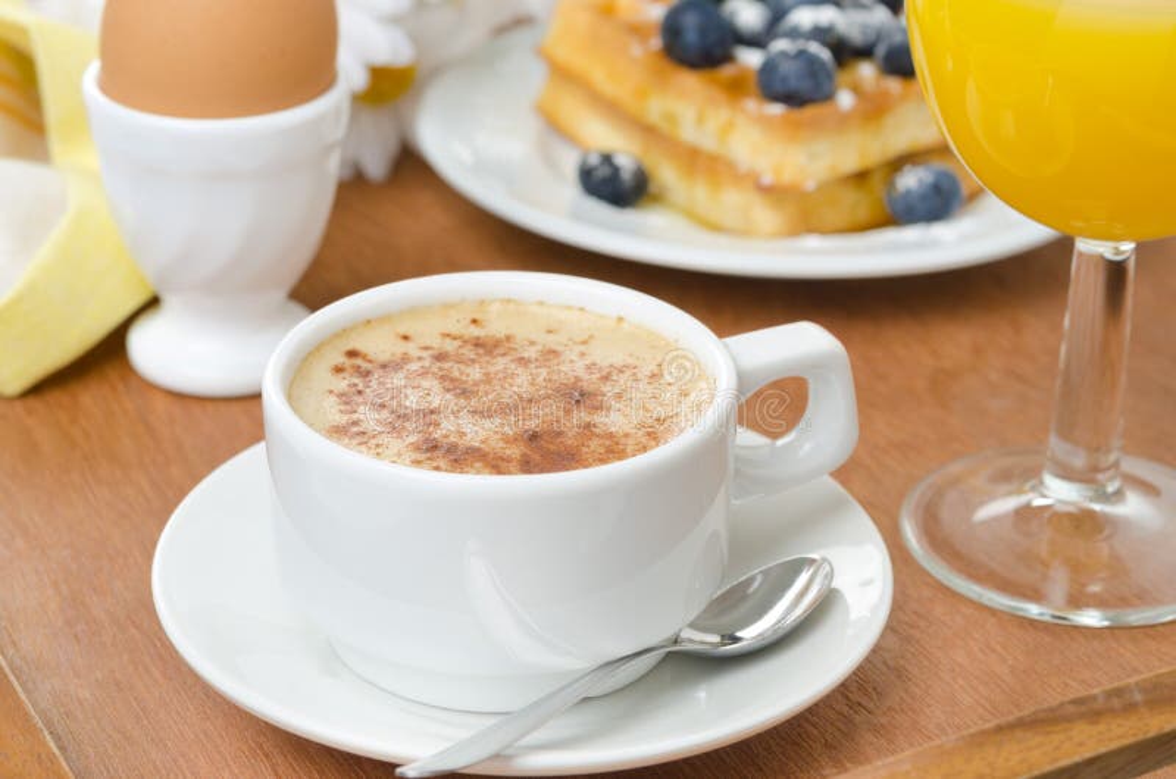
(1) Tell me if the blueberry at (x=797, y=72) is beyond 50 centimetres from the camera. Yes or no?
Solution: yes
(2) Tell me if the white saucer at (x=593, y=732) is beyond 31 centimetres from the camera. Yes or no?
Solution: yes
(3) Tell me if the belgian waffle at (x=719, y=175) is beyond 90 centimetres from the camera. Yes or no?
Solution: no
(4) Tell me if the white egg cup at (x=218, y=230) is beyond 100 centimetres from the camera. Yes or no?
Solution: no
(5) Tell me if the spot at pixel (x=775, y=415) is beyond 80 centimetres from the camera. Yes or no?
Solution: no
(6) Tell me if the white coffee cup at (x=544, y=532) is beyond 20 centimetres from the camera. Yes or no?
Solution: yes
